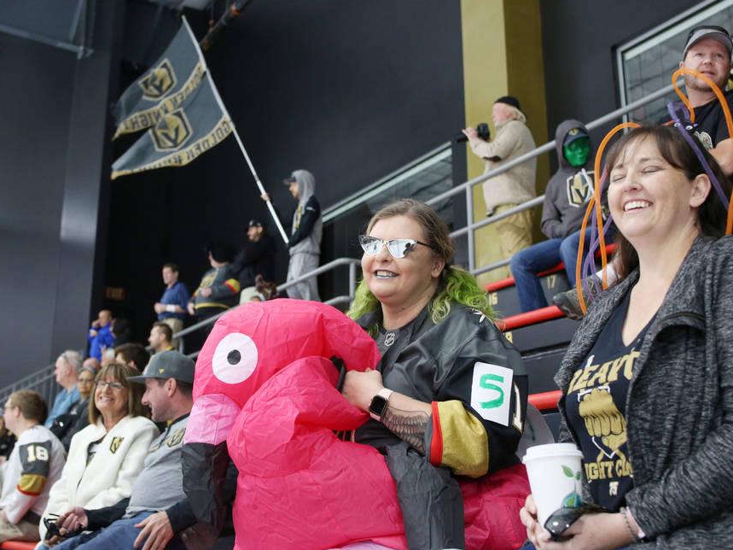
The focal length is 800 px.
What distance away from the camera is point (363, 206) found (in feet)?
27.3

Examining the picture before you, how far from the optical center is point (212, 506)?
1.67 m

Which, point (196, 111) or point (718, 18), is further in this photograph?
point (196, 111)

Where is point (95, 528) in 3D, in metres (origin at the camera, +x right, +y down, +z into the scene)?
(-0.92, 0.86, 2.72)

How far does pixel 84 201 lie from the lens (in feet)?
32.7

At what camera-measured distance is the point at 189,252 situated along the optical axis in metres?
11.3

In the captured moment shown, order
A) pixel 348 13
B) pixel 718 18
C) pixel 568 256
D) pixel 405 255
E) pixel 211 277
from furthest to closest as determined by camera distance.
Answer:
pixel 348 13 → pixel 211 277 → pixel 718 18 → pixel 568 256 → pixel 405 255

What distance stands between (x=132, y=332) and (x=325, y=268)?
6.24 m

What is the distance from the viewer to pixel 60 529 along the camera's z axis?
8.78 feet

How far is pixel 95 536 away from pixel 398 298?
1285 mm

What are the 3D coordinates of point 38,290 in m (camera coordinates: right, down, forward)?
(-4.42, 0.21, 10.80)

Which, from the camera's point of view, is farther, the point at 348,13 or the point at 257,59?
the point at 257,59

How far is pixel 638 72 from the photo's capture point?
5.69m

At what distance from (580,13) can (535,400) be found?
4.41 metres

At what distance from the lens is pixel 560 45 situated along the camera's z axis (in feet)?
20.3

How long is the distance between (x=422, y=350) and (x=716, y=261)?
0.73 meters

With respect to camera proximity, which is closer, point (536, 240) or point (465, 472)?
point (465, 472)

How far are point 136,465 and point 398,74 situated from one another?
5565 millimetres

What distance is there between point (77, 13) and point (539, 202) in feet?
25.7

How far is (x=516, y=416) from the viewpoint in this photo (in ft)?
5.23

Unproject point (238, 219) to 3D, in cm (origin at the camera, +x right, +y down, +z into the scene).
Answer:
(-167, -73, 1043)

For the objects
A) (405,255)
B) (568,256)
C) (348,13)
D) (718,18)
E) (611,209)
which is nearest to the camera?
(611,209)

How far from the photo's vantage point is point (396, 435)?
162 cm
